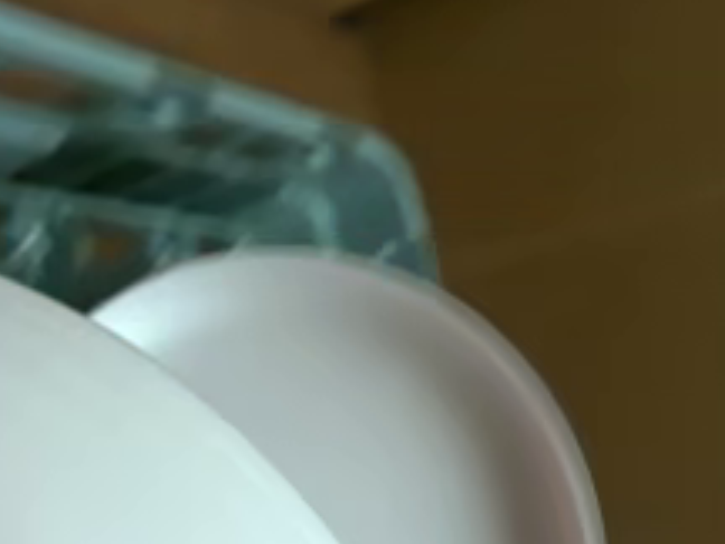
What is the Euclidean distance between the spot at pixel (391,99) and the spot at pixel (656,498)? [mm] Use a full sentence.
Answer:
The 3D distance between the spot at pixel (391,99) and the spot at pixel (656,498) comes to 289 millimeters.
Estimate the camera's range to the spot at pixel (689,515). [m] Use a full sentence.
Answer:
In this image, the depth of the spot at pixel (689,515) is roughly 0.571 meters.
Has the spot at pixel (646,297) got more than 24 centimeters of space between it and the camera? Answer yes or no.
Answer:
Yes.
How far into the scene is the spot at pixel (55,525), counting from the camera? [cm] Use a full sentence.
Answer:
The spot at pixel (55,525) has a depth from the camera of 6.4 centimeters.
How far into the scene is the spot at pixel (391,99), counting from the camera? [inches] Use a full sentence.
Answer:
The spot at pixel (391,99) is at a depth of 27.0 inches.
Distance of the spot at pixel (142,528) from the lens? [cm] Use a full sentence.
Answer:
From the lens, the spot at pixel (142,528) is about 6.9 centimeters away.
